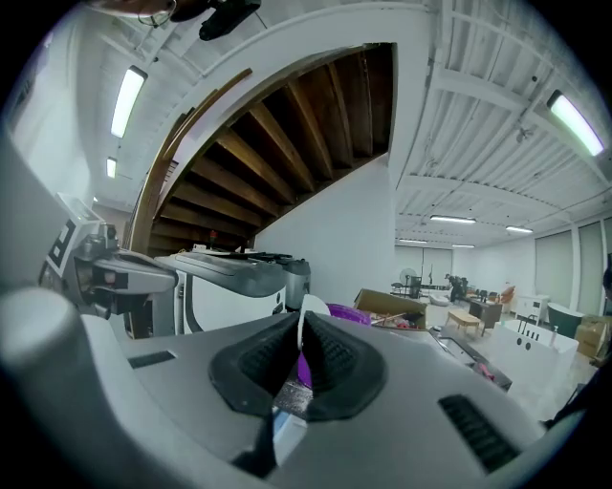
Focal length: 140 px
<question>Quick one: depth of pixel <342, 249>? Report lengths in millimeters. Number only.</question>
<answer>1682</answer>
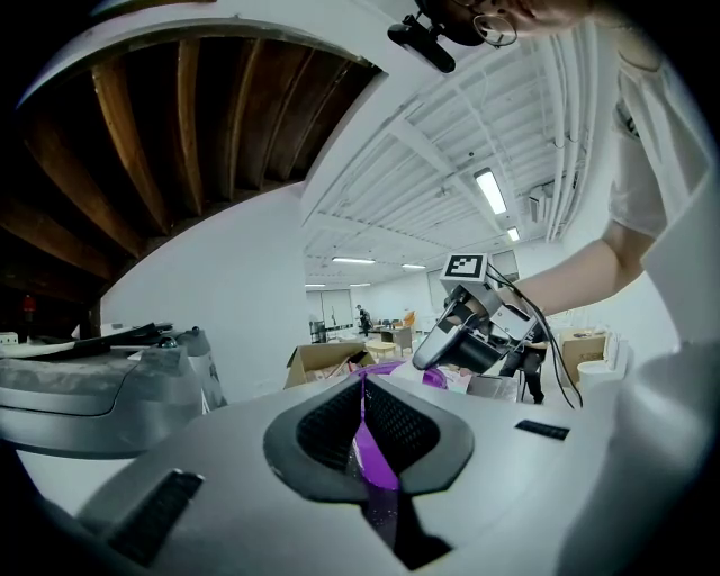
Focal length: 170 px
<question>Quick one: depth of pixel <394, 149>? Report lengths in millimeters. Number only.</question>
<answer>1399</answer>
